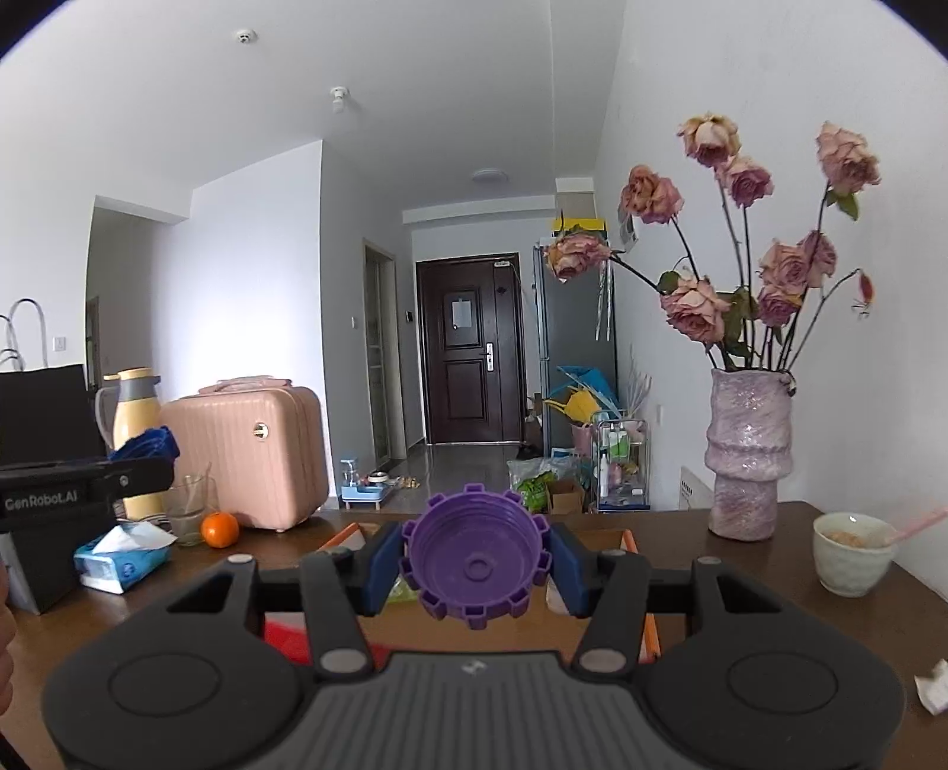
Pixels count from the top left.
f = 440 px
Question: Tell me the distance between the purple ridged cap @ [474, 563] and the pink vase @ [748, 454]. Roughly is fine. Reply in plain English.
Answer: About 517 millimeters apart.

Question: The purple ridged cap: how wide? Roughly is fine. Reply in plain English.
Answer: I'd say 46 millimeters.

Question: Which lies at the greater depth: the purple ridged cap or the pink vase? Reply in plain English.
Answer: The pink vase is the more distant one.

